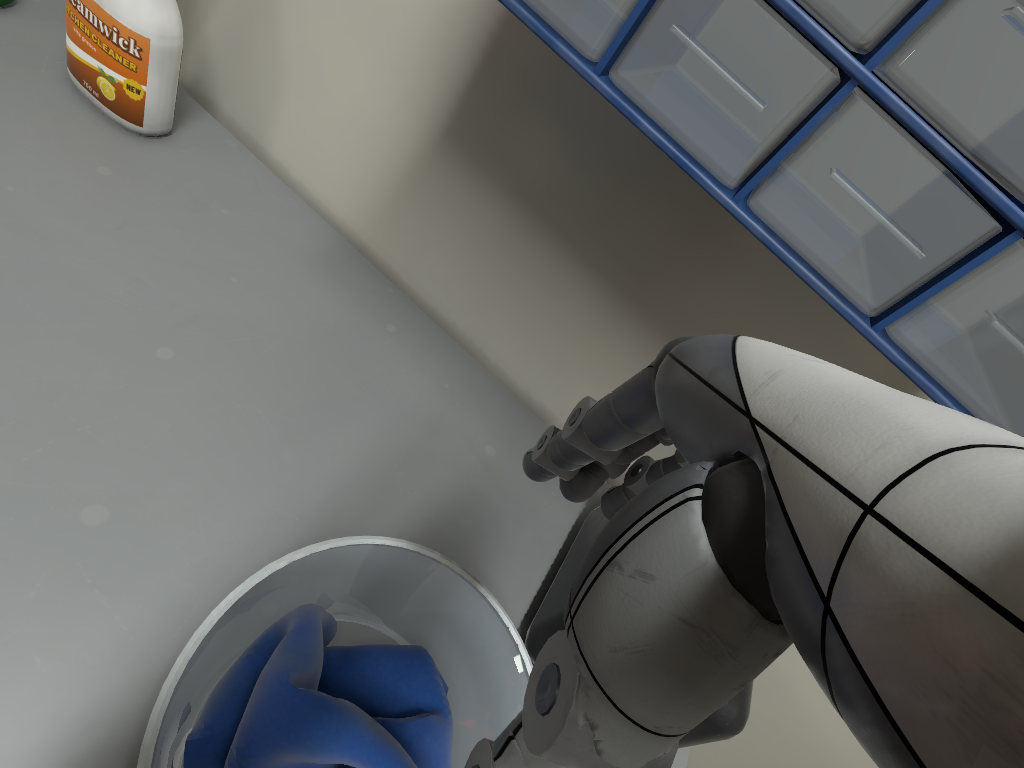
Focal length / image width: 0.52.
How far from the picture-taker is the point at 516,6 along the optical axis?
28.1 cm

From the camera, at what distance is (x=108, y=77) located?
1.624 feet

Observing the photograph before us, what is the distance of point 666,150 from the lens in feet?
0.924

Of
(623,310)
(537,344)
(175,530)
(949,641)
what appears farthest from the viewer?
(537,344)

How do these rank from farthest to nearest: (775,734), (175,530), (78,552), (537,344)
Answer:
(775,734) > (537,344) > (175,530) > (78,552)

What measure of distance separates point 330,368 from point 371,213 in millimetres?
194

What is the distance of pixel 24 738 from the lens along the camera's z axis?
0.885 ft

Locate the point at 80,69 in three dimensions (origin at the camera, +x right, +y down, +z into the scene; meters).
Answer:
(-0.398, -0.290, 0.506)

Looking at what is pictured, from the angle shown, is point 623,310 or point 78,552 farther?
point 623,310

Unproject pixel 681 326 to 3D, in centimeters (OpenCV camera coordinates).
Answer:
(15.3, -5.2, 49.3)

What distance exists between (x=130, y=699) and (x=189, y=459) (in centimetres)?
14.9

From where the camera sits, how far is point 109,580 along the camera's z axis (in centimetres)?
32.3

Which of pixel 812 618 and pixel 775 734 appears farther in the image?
pixel 775 734

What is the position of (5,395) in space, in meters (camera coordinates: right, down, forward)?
(-0.323, 0.007, 0.349)

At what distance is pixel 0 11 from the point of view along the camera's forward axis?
0.531m

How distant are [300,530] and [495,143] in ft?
1.188

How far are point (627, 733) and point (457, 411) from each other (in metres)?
0.462

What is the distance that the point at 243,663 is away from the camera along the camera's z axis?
0.301m

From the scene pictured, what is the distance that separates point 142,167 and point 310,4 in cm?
21.8

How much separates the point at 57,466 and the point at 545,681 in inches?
14.73

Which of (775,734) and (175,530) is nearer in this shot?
(175,530)

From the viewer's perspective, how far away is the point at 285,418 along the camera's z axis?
443 mm

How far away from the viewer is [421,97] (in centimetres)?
50.0
